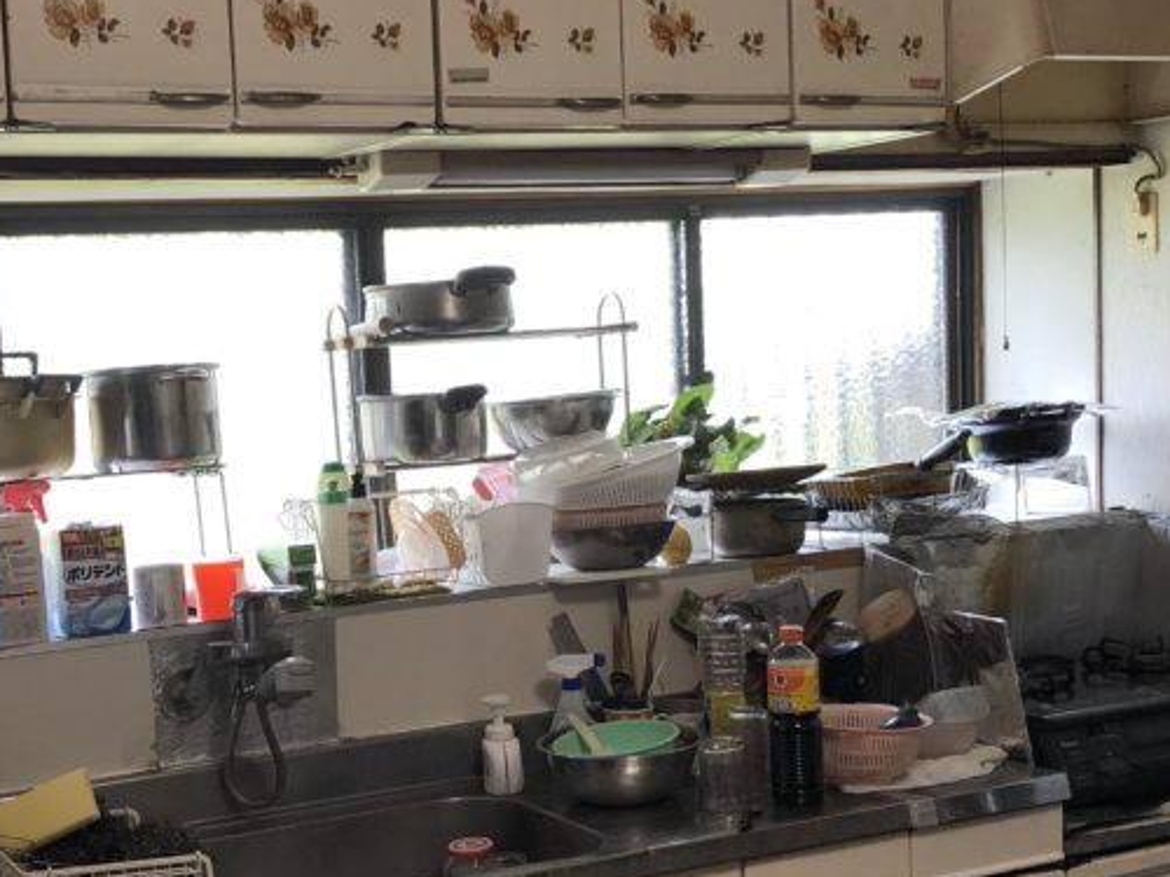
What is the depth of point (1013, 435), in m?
3.624
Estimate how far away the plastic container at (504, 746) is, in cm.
307.3
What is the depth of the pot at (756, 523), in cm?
353.5
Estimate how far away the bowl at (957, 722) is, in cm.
321.1
